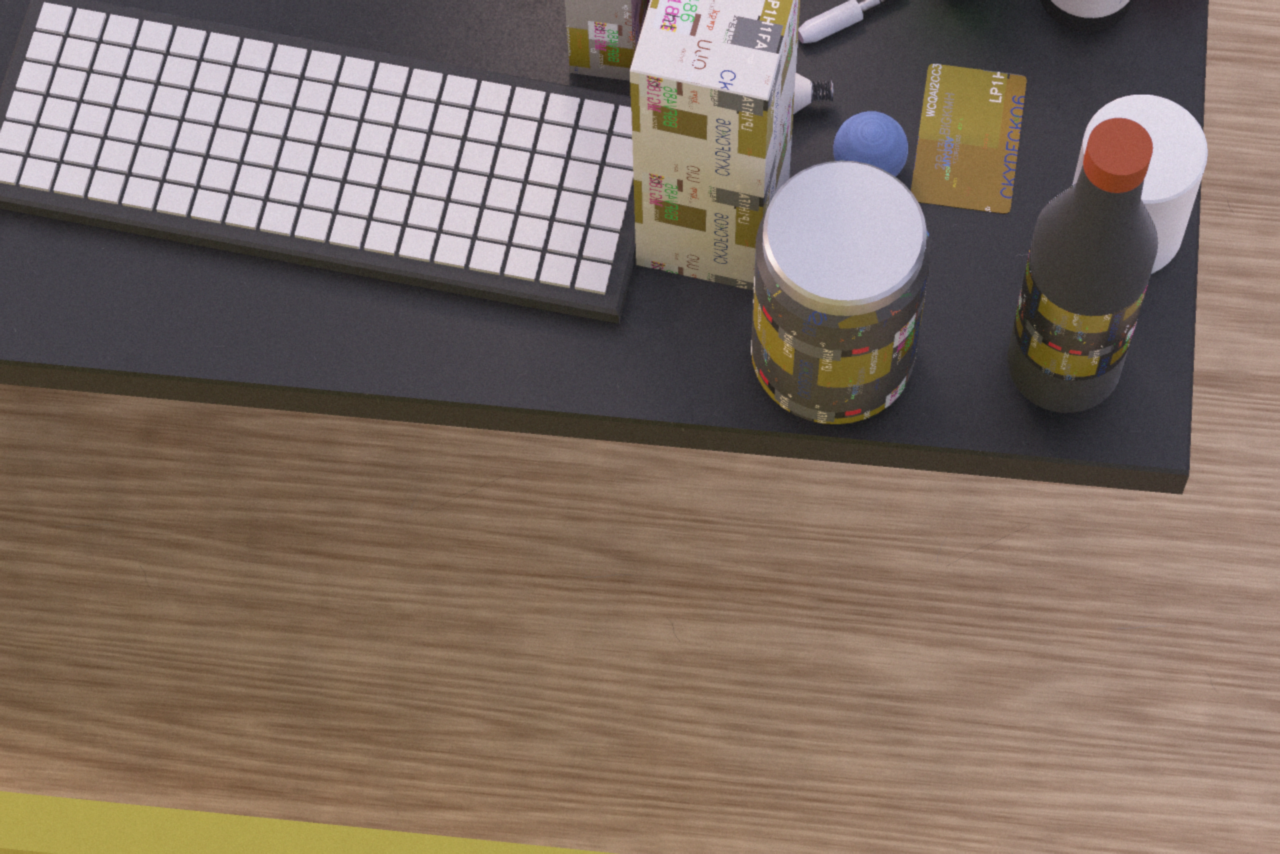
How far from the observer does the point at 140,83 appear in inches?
66.63

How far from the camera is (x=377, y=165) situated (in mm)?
1670

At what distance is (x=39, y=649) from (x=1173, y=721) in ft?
2.755

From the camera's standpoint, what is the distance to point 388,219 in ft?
5.437

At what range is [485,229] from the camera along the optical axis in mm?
1654

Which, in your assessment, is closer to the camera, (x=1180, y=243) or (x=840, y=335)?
(x=840, y=335)

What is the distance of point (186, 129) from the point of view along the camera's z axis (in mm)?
1681

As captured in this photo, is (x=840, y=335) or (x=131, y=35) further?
(x=131, y=35)

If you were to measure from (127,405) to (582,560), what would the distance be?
374 mm

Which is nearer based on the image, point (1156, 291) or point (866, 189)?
point (866, 189)

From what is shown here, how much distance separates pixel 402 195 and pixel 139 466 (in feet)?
2.557

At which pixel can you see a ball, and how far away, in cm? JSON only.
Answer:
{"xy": [872, 142], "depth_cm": 164.7}

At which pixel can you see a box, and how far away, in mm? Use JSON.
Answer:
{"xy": [710, 131], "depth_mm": 1510}

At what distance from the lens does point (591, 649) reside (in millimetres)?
2318

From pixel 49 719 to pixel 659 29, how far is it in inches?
39.93

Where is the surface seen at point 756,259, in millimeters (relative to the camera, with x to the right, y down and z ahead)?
(57, -82, 1528)

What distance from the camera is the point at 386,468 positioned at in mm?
2379

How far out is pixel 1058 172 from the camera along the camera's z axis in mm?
1682

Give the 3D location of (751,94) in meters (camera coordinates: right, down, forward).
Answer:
(0.052, -0.156, 1.470)
